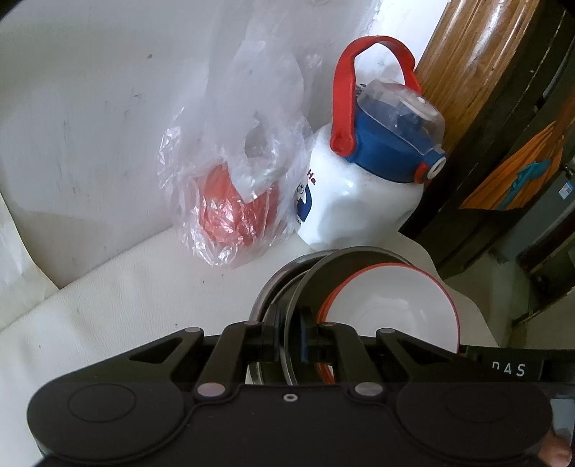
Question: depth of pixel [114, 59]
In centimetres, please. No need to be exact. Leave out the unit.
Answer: 10

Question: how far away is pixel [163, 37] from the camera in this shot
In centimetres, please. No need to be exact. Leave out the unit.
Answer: 11

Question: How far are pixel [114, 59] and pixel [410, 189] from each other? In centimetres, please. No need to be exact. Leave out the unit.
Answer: 22

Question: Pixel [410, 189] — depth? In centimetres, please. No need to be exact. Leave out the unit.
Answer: 19

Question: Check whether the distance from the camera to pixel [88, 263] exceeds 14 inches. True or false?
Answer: false

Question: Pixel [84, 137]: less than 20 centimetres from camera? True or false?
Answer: true

